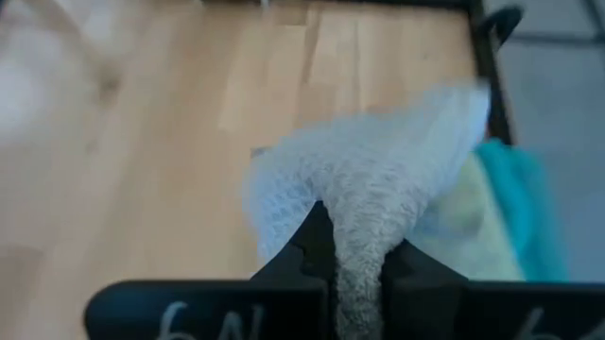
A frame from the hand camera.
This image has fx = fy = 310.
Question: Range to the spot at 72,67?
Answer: 42 centimeters

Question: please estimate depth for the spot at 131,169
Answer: 36 centimeters

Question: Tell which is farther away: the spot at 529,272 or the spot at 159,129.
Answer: the spot at 159,129

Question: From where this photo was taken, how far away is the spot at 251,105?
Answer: 40 centimeters

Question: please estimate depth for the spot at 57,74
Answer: 42 centimeters

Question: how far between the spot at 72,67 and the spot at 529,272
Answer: 58 centimeters

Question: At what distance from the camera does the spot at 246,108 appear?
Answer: 40 centimeters

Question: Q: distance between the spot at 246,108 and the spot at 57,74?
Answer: 27 centimeters

